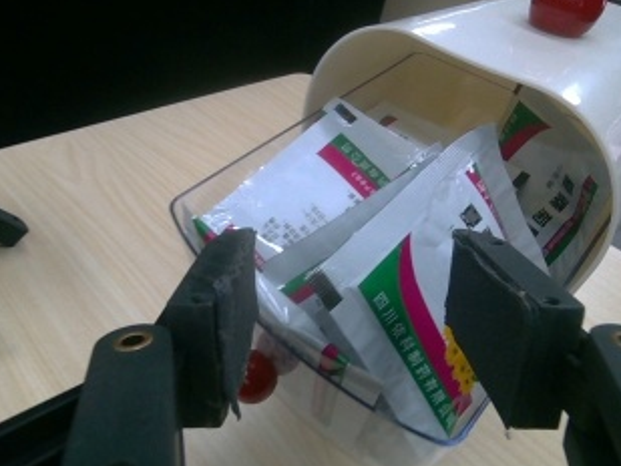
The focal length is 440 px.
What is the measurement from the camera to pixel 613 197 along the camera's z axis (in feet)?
0.414

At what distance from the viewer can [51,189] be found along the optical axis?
363 mm

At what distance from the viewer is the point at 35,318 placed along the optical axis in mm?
279

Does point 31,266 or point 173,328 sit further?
point 31,266

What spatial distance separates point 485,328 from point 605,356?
23 millimetres

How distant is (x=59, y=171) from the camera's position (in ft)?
1.247

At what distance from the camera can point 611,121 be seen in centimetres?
13.2

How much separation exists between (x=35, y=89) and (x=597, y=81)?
82.2 centimetres

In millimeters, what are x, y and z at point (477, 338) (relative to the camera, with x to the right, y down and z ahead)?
(33, 21, 85)

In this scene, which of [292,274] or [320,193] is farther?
[320,193]

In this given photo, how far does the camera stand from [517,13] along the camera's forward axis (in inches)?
7.08

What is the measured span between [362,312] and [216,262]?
0.145ft

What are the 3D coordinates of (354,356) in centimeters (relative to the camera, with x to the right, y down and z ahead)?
(1.1, 3.1, 11.1)

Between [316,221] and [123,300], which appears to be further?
[123,300]

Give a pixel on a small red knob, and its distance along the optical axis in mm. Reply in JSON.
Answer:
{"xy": [258, 376], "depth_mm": 141}

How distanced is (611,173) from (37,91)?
83.9 centimetres

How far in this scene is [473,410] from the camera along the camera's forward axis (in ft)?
0.408

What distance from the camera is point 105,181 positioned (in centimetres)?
38.1
